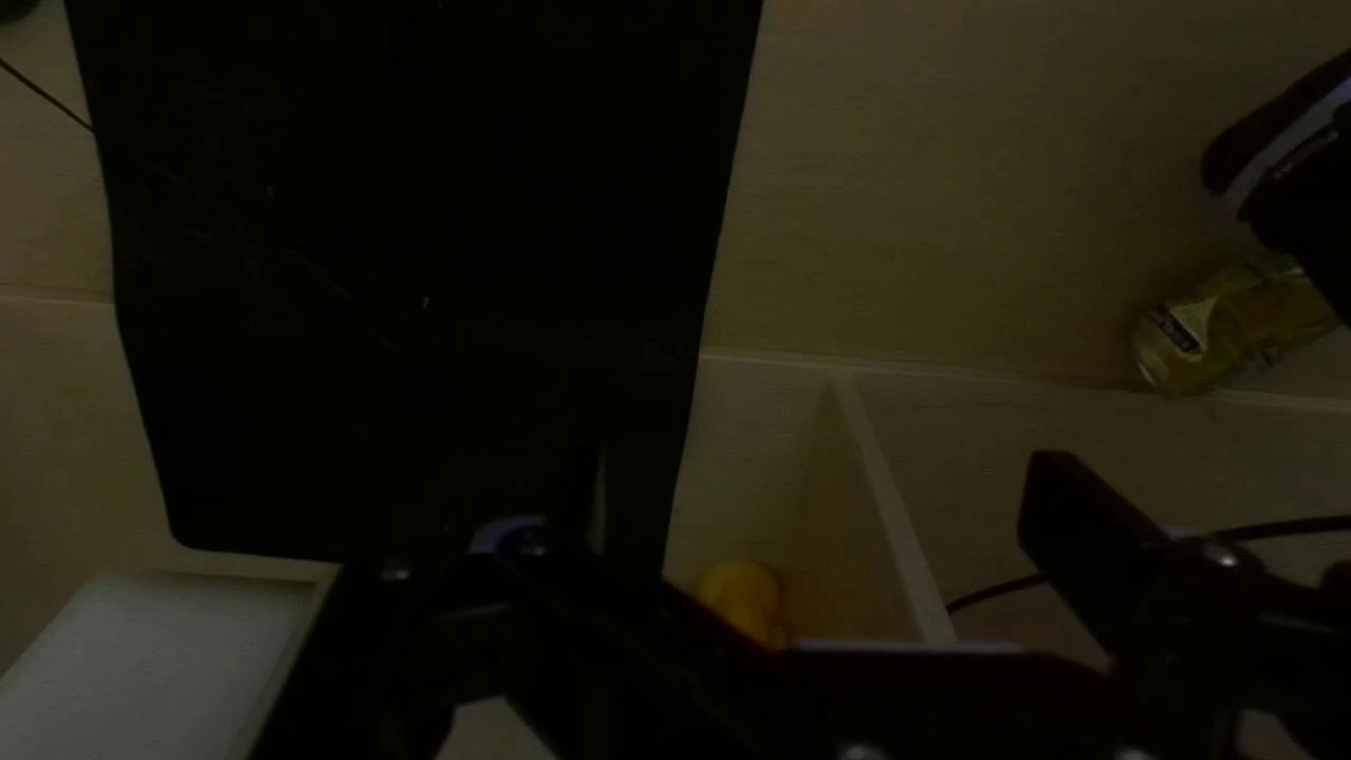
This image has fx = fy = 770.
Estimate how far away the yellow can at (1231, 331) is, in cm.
49.7
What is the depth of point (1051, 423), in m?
0.598
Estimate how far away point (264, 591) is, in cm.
68.1
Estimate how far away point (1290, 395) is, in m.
0.587
